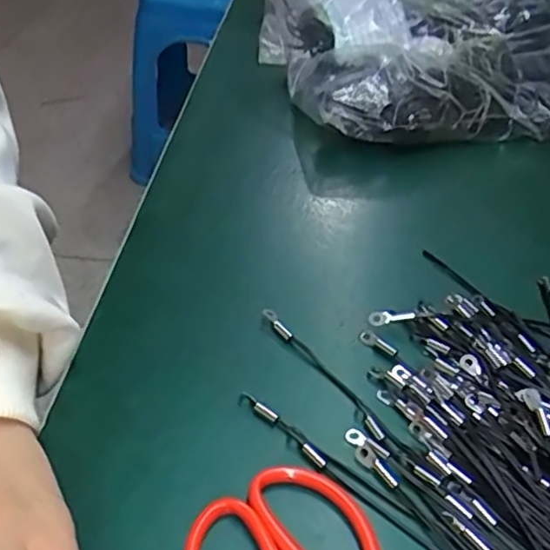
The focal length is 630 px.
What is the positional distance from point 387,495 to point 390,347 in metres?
0.083

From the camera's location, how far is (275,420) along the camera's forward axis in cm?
28.6

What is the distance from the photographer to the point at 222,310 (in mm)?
343

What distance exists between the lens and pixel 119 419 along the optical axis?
287 mm

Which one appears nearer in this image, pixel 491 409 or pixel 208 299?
pixel 491 409

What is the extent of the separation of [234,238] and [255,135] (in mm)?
127

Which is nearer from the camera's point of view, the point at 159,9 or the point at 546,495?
the point at 546,495

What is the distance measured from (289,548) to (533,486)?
0.352 feet

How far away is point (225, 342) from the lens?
1.076 ft

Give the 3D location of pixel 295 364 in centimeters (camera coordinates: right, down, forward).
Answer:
(1.1, 4.6, 31.7)

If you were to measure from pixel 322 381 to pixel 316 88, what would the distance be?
0.274 meters

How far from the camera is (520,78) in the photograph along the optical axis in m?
0.489

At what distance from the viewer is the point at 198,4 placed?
5.126ft

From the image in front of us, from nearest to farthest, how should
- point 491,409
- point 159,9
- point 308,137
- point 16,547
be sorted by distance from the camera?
point 16,547, point 491,409, point 308,137, point 159,9

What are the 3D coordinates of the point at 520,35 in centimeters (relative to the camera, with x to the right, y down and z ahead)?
(20.1, -19.4, 52.5)

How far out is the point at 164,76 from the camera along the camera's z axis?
1.584m

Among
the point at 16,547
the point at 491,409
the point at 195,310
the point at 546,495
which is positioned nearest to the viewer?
the point at 16,547

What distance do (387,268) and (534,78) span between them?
239mm

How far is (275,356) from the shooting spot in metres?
0.321

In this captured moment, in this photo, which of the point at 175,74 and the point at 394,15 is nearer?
the point at 394,15

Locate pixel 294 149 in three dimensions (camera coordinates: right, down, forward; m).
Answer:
(0.014, -0.091, 0.474)

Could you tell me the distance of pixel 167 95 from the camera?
159.1 cm

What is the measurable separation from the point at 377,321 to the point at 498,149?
0.231m
